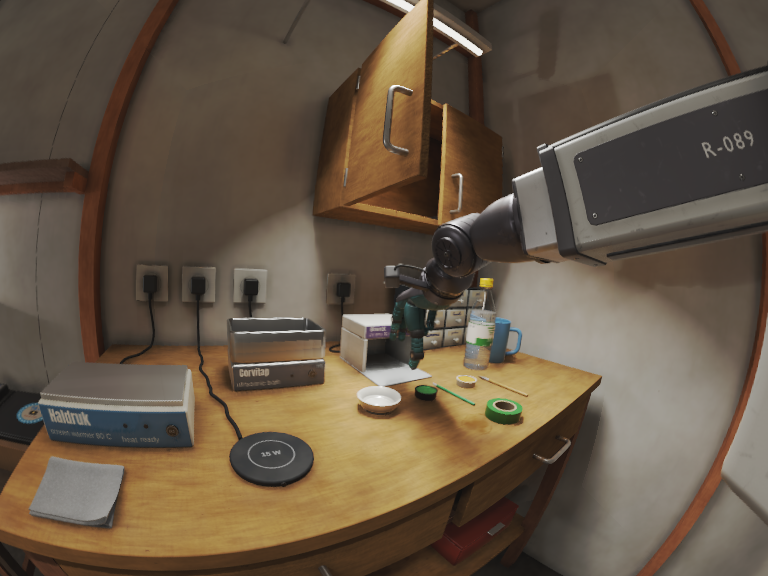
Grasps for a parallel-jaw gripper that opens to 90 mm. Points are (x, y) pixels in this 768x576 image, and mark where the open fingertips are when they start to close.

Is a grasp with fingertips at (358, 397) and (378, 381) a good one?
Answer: No

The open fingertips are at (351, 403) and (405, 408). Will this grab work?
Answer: Yes

